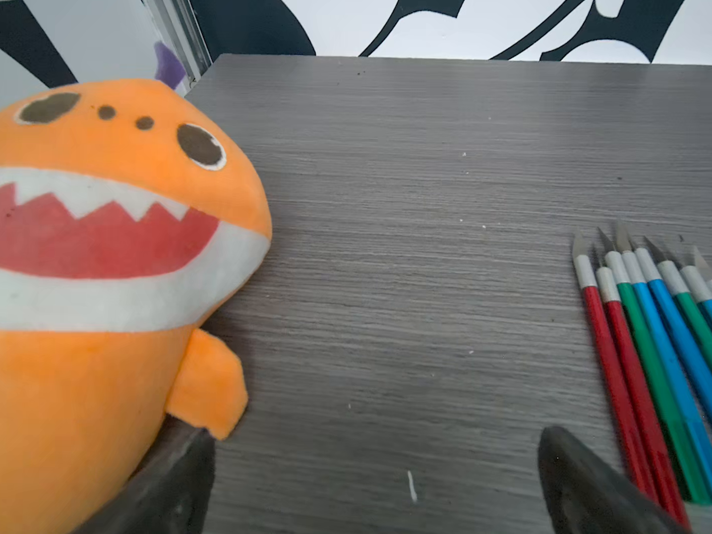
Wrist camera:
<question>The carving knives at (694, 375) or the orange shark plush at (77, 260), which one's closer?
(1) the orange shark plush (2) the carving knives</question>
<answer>1</answer>
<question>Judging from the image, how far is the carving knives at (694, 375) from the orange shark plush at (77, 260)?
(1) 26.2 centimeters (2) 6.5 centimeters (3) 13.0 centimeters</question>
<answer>1</answer>
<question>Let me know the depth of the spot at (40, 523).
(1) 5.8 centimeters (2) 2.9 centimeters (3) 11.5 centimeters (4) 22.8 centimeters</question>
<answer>3</answer>
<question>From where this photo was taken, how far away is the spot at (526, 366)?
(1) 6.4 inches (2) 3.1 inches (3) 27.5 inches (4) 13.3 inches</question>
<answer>1</answer>
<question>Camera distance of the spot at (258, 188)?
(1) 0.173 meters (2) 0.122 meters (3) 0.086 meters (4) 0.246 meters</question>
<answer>1</answer>
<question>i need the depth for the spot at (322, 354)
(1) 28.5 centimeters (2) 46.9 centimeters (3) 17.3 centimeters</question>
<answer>3</answer>
